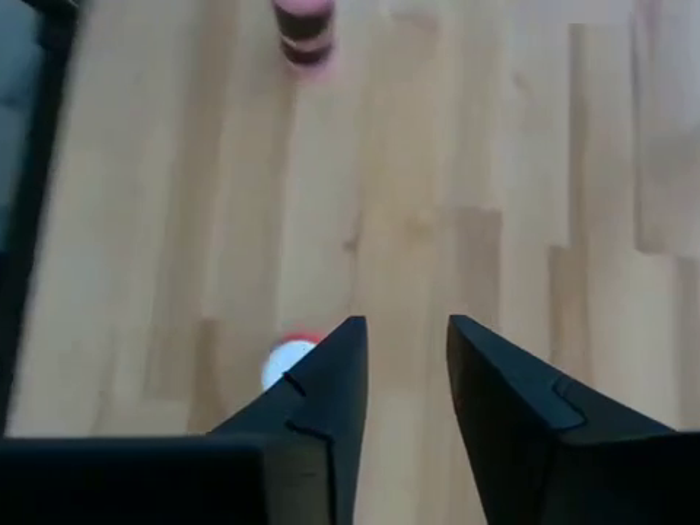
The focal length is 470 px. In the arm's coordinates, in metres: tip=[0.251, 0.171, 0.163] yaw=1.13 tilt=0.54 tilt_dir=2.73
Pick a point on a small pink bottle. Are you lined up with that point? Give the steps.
Small pink bottle: at (314, 45)
Spot straight below the gripper: (395, 342)
Gap right in the image ≈ -0.046 m
Gap up in the image ≈ 0.166 m
Image right, in the arm's axes = (cos(yaw), sin(yaw)) = (cos(1.13), sin(1.13)) = (0.427, 0.904)
Image up, in the arm's axes = (-sin(yaw), cos(yaw)) = (-0.904, 0.427)
Move = gap right × image right + gap up × image up = -0.046 × (0.427, 0.904) + 0.166 × (-0.904, 0.427) = (-0.170, 0.029) m
New position = tip + move = (0.251, 0.171) + (-0.170, 0.029) = (0.081, 0.200) m
Distance to move = √((-0.170)² + 0.029²) = 0.172 m
Lined up (within 0.02 m)? 0.172 ≥ 0.02, so no
